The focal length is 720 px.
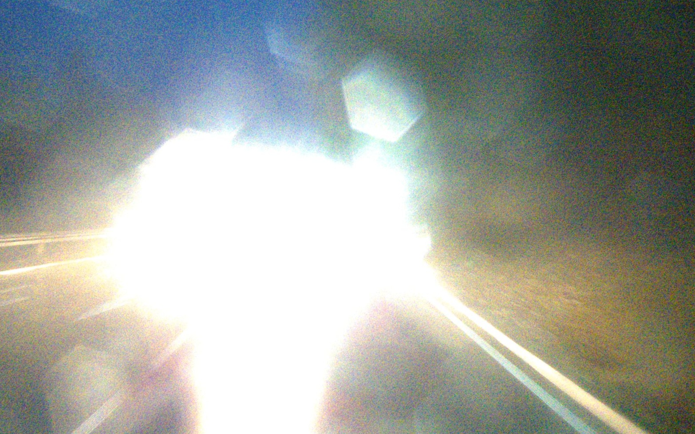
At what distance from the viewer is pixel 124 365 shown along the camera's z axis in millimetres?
7000

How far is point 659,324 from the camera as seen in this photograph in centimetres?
765

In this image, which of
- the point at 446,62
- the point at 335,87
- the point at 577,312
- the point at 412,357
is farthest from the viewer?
the point at 335,87

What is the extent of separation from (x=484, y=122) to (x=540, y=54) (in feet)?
36.5

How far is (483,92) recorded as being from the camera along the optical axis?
30587 mm

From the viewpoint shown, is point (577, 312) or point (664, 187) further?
point (664, 187)

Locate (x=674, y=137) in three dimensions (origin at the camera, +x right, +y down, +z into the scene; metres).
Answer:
(5.47, -1.27, 11.96)

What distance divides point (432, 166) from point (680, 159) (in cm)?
2884

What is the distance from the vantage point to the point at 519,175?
2044 centimetres

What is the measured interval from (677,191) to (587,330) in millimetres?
3490

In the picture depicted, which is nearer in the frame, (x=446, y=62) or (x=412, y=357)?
(x=412, y=357)

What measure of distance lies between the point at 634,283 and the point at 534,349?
8.12 feet

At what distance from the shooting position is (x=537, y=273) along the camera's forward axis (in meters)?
12.4

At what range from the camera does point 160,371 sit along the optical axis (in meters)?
6.87

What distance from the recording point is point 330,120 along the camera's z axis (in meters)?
47.3

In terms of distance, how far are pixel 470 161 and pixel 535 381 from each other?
23825mm

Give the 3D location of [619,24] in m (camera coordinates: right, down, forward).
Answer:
(5.82, -3.92, 15.24)

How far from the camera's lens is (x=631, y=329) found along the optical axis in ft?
26.0

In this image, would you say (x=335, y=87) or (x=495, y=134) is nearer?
(x=495, y=134)

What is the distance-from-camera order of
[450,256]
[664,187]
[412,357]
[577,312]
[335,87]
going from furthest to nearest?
[335,87], [450,256], [664,187], [577,312], [412,357]

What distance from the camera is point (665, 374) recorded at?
247 inches

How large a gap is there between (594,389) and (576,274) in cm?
525

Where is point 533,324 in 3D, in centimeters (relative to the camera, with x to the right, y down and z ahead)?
(237, 131, 914)
